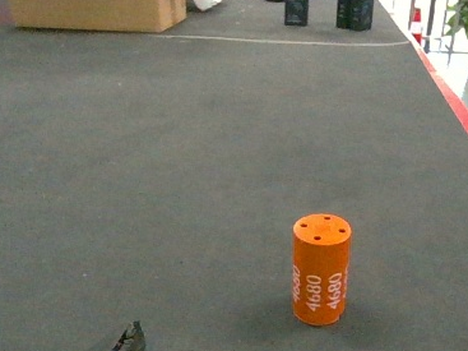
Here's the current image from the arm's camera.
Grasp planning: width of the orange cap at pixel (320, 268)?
4.3 centimeters.
